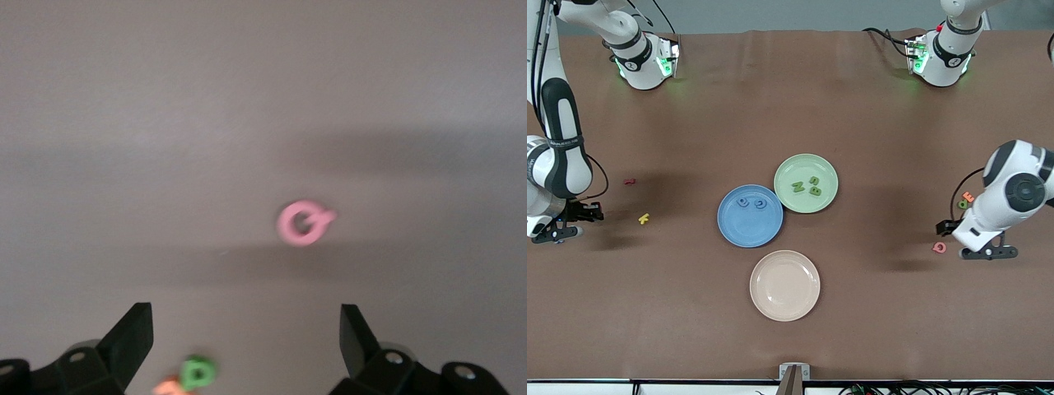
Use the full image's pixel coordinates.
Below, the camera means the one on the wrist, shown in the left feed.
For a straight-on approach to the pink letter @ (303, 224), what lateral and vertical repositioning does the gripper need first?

3.8 centimeters to the right; 3.8 centimeters up.

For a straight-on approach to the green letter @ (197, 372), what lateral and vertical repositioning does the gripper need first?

5.0 centimeters to the left; 9.6 centimeters down.

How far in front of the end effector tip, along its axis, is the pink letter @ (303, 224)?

8.1 centimeters.

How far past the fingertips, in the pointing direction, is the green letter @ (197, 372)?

10.3 centimeters.

